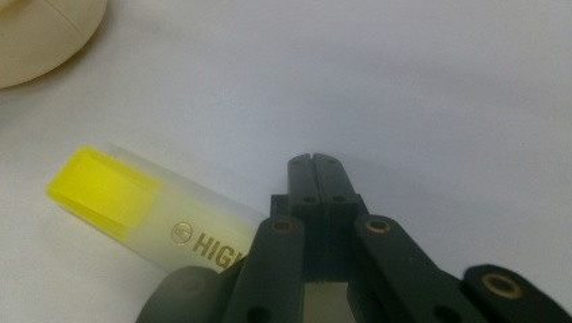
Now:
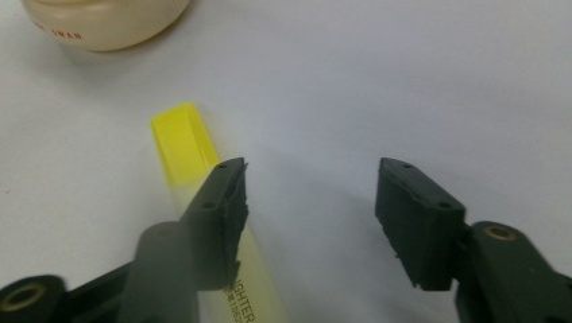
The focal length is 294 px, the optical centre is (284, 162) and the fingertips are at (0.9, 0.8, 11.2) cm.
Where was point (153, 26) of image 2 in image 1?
[51, 57]
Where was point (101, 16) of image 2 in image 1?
out of view
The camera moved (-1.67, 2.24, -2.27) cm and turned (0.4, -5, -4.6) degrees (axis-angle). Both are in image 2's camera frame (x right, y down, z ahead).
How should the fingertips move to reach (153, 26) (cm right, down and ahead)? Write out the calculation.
Match in image 1: (51, 57)
Lens distortion: small
With the camera's turn undone = (51, 57) rotated by (-0.4, 5, 4.6) degrees = (99, 49)
Shift in x = 99 - 153 = -54 px
Pixels from centre = 99 - 284 = -185 px
Depth = (focal length * move right - pixels from centre * move ahead) / shift = (294 * (-1.67) - (-185) * (-2.27)) / (-54) = (-490.98 - 419.95) / (-54) = -910.93 / (-54) = 16.9 cm
Right of the camera = (x - centre x) * depth / focal length = (153 - 284) * 16.9 / 294 = -7.5 cm
Down from the camera = (y - centre y) * depth / focal length = (26 - 162) * 16.9 / 294 = -7.8 cm
Offset = (right, down, depth) - fingertips = (-7.5, -7.8, 16.9) - (0.9, 0.8, 11.2) = (-8.4, -8.6, 5.7) cm
Is that point where the fingertips would close? no
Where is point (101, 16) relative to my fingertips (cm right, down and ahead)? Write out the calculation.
Match in image 1: out of view, so can't triangulate
Depth ≈ 15.2 cm
Right of the camera = (x - centre x) * depth / focal length = (101 - 284) * 15.2 / 294 = -9.5 cm
Down from the camera = (y - centre y) * depth / focal length = (16 - 162) * 15.2 / 294 = -7.5 cm
Offset = (right, down, depth) - fingertips = (-9.5, -7.5, 15.2) - (0.9, 0.8, 11.2) = (-10.4, -8.3, 4.0) cm
Is that point where the fingertips would close? no
